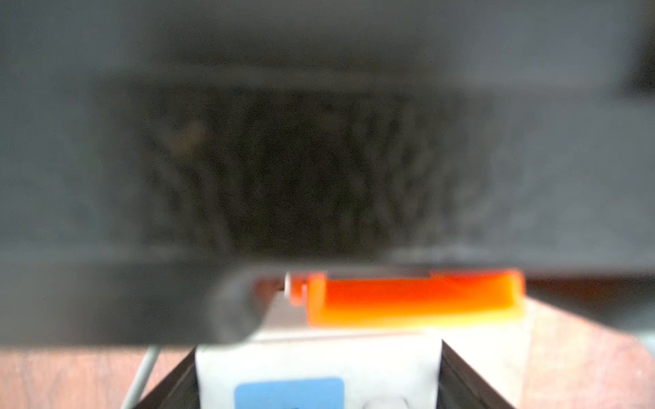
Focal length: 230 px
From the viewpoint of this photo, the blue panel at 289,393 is 7.2 centimetres away.
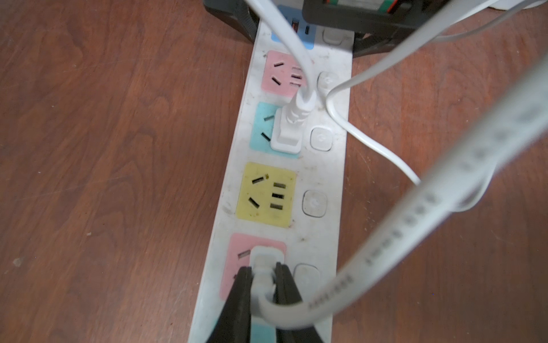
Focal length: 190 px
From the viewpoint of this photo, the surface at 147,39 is 17.3 centimetres away.
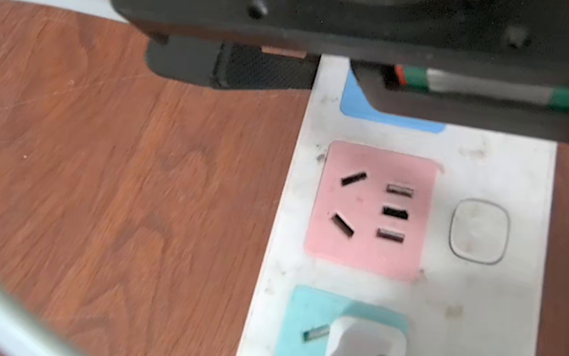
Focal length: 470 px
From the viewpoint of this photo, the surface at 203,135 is 20.0 centimetres away.
